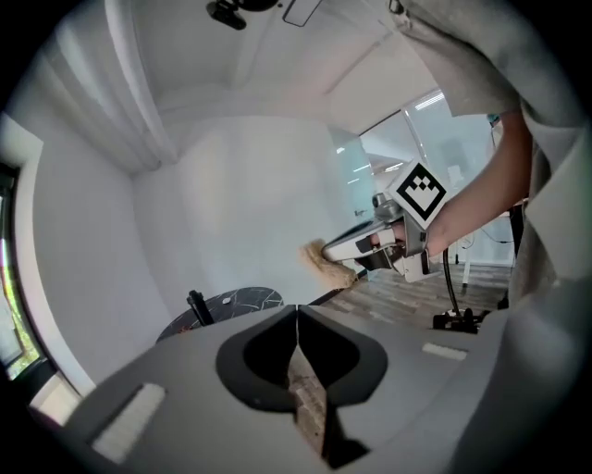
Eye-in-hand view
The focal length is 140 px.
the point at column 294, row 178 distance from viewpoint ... 1.5 m.
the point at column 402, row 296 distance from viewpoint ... 1.2 m.
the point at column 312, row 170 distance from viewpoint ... 1.6 m.
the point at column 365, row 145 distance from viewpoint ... 2.2 m.
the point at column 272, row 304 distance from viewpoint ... 0.7 m.
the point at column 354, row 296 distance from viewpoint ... 1.5 m.
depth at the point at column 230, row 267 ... 1.2 m.
